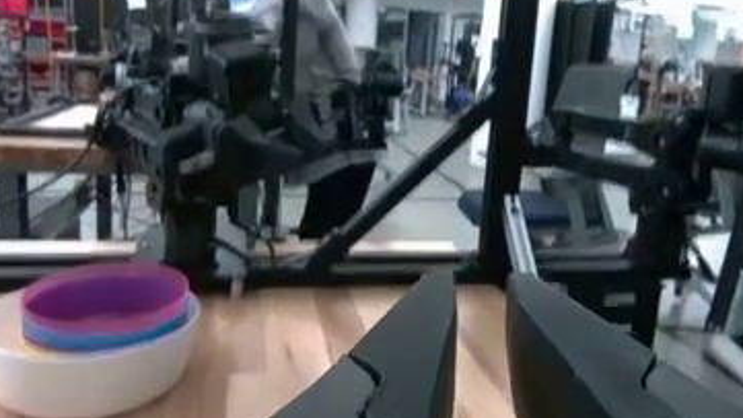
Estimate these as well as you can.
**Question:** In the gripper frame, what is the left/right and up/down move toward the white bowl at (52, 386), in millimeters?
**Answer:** To center the white bowl at (52, 386) on the tool axis, the gripper moves 261 millimeters to the left and 215 millimeters down.

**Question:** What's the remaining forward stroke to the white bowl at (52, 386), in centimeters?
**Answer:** For the fingertips to be even with the white bowl at (52, 386), the arm must advance 27.7 centimeters.

